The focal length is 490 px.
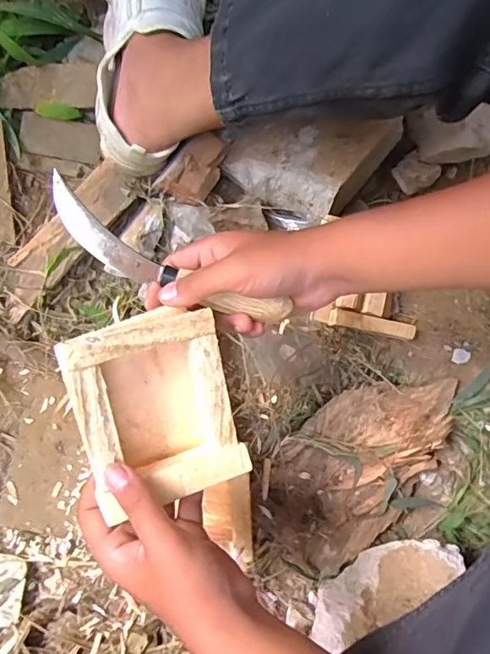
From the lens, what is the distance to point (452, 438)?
21.80 inches

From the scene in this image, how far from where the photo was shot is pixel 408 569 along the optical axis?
1.475 ft

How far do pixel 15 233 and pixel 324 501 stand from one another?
501 mm

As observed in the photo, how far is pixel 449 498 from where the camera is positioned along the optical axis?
0.544 metres

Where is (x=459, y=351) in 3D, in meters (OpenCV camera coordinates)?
(0.253, 0.029, 0.574)

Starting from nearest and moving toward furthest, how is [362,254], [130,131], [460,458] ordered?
1. [362,254]
2. [130,131]
3. [460,458]

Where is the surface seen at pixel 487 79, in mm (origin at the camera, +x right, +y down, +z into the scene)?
(179, -183, 360)

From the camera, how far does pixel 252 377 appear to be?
572mm

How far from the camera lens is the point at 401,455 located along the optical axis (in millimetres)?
515

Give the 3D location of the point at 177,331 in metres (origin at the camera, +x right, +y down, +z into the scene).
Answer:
(-0.048, 0.003, 0.346)

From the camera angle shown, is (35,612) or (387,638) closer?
(387,638)

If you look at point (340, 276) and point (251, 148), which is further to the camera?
point (251, 148)

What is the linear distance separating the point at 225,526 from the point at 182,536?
17.3 centimetres

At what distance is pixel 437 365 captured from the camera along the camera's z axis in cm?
57.4

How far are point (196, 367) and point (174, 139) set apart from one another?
0.269m

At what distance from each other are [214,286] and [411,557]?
0.320 meters

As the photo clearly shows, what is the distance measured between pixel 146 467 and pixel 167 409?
0.046 meters

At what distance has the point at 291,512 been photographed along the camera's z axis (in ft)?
1.700

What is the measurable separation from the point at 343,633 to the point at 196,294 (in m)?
0.335

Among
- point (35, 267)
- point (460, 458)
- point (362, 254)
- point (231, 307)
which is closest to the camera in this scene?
point (362, 254)

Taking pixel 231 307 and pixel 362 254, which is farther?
pixel 231 307

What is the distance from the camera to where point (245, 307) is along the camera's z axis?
377mm

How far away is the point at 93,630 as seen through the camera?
0.514 meters
